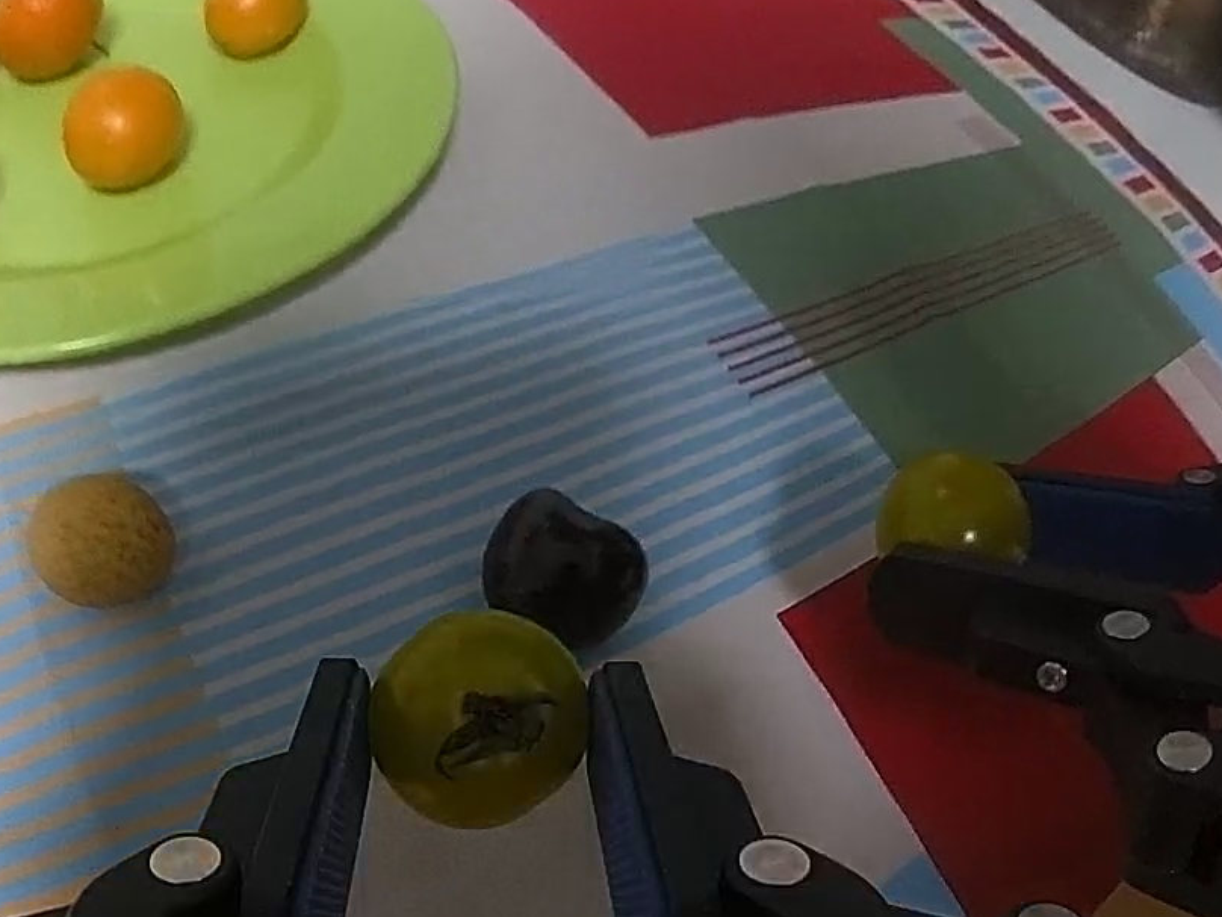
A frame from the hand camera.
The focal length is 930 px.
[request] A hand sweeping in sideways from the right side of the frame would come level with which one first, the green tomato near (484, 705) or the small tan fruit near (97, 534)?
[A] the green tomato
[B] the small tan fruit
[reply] [A]
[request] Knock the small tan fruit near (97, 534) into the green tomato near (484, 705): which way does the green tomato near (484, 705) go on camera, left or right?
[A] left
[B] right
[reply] [B]
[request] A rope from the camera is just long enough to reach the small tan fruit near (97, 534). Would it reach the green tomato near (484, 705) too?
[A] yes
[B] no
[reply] [A]
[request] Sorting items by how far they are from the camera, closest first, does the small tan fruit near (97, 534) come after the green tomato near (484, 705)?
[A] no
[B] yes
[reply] [B]
